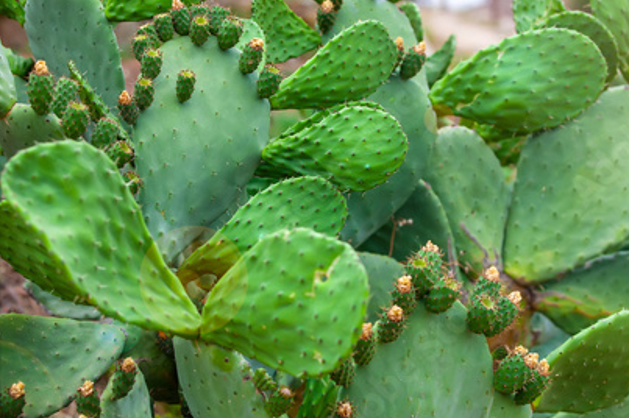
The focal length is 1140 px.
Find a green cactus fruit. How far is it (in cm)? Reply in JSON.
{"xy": [41, 88], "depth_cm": 121.2}
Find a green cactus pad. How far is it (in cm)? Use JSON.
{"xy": [95, 237], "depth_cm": 101.0}
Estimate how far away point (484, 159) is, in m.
1.604
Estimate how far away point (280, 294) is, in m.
1.016
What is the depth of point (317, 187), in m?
1.250
